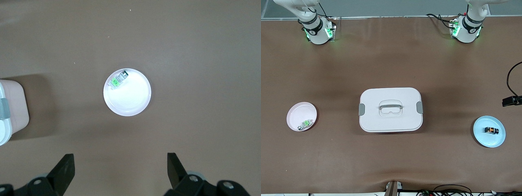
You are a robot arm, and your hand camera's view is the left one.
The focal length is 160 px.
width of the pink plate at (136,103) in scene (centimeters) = 19
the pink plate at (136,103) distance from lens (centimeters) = 63
